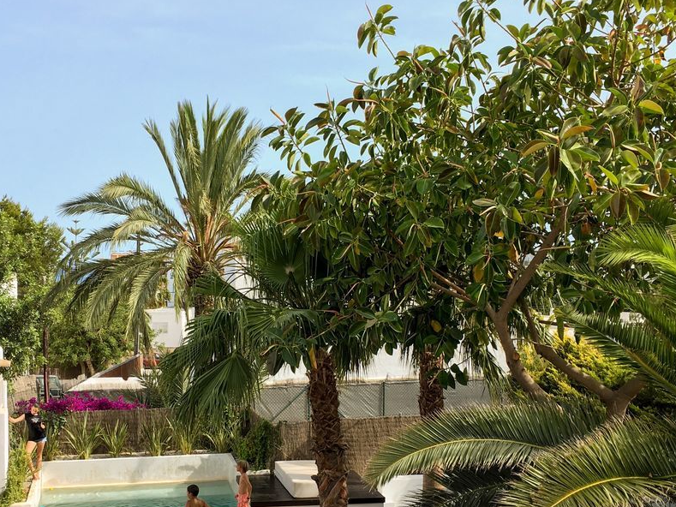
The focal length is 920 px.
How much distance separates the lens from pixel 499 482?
854 cm

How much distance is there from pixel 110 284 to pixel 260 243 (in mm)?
8271

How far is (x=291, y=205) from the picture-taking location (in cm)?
1111

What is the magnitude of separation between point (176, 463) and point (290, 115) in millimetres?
11081

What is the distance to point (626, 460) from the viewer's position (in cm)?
686

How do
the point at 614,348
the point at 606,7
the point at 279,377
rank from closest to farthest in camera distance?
1. the point at 614,348
2. the point at 606,7
3. the point at 279,377

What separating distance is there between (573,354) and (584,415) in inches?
341

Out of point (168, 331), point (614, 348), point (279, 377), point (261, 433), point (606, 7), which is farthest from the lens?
point (168, 331)

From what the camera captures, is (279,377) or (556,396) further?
(279,377)

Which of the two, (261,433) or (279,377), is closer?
(261,433)

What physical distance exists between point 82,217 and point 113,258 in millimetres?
1597

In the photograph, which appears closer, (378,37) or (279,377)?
(378,37)

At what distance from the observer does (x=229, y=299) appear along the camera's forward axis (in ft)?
40.0

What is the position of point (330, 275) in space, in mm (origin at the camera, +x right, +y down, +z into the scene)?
(-97, 267, 11132)

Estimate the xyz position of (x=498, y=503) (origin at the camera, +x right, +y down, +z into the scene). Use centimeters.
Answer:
(136, 213, 780)

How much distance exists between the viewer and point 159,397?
71.2 feet

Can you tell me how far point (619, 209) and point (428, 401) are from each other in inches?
229

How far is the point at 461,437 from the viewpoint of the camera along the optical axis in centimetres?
818

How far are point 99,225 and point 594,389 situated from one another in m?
13.5

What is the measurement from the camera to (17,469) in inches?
616

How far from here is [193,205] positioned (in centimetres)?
1986

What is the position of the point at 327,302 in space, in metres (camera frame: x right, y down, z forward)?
(-0.13, 0.62, 11.49)

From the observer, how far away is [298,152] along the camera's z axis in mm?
11244
